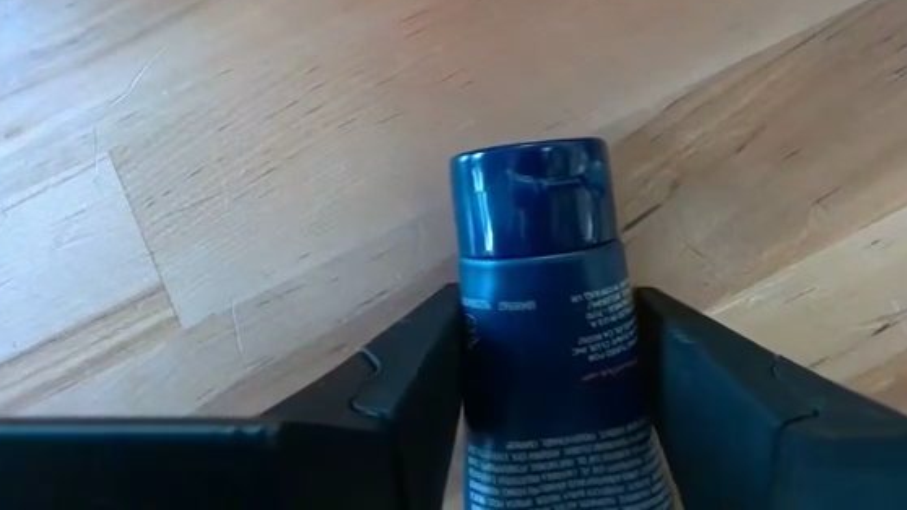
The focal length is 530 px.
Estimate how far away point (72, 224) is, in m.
0.110
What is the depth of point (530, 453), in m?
0.086
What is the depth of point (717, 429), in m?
0.069
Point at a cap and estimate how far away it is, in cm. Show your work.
Position in the image: (532, 187)
Edges: (453, 208), (612, 190)
Apparent size = √((612 − 453)² + (208 − 190)²) = 160 px
True size ≈ 2.8 cm
Depth = focal length × true size ÷ apparent size = 530 × 2.8 ÷ 160 = 9.3 cm
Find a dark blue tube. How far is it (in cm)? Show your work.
Position in the image: (564, 455)
Edges: (471, 330), (635, 323)
Apparent size = √((635 − 471)² + (330 − 323)²) = 164 px
True size ≈ 2.8 cm
Depth = focal length × true size ÷ apparent size = 530 × 2.8 ÷ 164 = 9.0 cm
